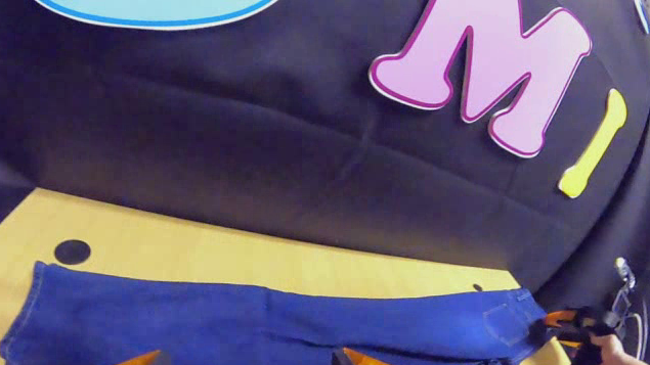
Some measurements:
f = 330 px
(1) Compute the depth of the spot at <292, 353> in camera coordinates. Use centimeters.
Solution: Estimated at 35.1 cm.
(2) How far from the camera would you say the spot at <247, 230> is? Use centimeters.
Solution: Close to 53.7 cm.
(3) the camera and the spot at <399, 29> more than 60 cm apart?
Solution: No.
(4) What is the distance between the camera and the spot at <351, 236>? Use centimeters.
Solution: Roughly 57.1 cm.
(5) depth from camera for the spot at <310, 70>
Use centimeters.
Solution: Its depth is about 33.9 cm.
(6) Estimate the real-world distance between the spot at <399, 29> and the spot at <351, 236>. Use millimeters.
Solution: The distance is about 391 mm.
